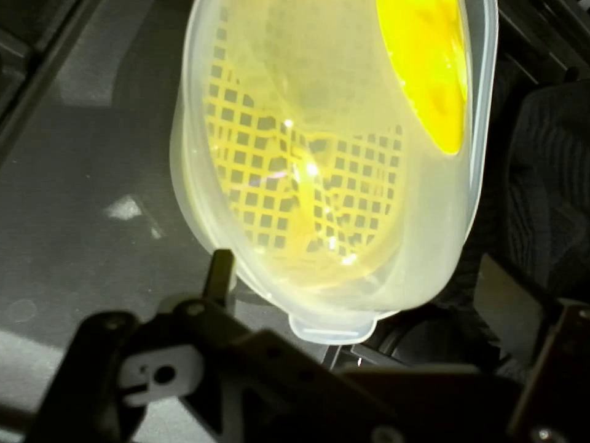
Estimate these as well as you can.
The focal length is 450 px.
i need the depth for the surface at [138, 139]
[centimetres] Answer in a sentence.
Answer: The surface at [138, 139] has a depth from the camera of 24.4 cm.
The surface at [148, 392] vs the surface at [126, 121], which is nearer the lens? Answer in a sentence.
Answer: Out of the surface at [148, 392] and the surface at [126, 121], closest to the camera is the surface at [148, 392].
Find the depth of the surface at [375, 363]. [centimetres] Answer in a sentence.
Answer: The surface at [375, 363] lies at roughly 30.7 cm from the camera.
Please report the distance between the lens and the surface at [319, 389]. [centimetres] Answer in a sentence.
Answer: The estimated depth of the surface at [319, 389] from the camera is 8.1 cm.
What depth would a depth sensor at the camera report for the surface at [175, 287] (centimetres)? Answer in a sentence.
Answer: The range from the camera to the surface at [175, 287] is 25.4 cm.
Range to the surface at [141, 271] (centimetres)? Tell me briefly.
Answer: The surface at [141, 271] is at a depth of 24.5 cm.
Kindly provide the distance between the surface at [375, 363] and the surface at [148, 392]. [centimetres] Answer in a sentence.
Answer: The direct distance between the surface at [375, 363] and the surface at [148, 392] works out to 22.2 cm.
